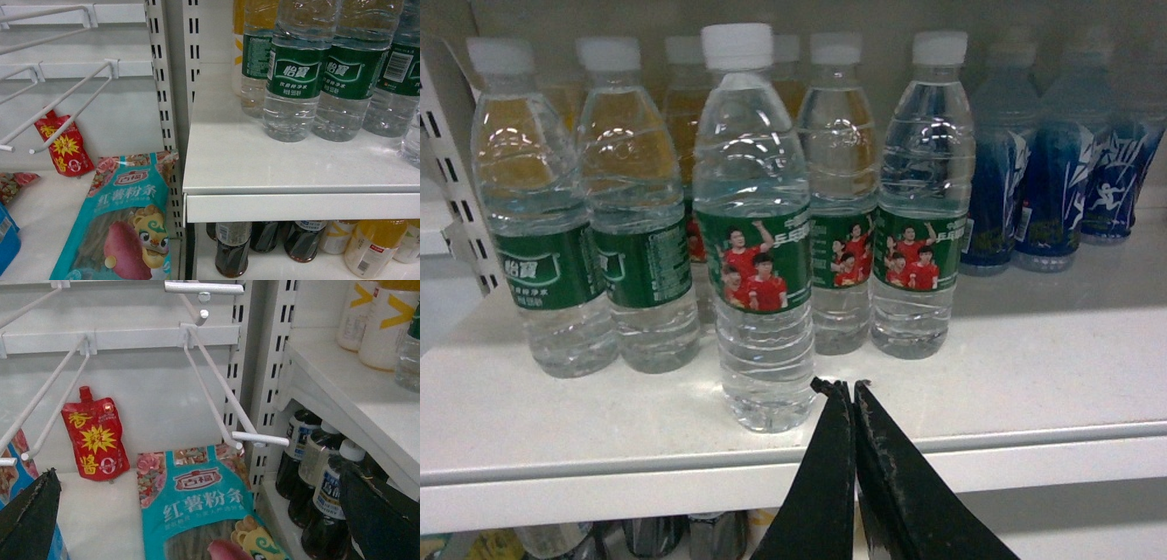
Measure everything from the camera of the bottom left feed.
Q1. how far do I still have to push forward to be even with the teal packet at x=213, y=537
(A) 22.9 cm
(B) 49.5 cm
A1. (A) 22.9 cm

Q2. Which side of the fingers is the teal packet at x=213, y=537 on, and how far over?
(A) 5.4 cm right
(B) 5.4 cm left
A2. (A) 5.4 cm right

